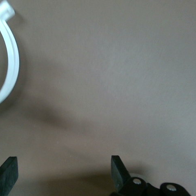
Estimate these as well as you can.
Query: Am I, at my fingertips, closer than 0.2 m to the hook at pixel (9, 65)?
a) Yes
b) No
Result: a
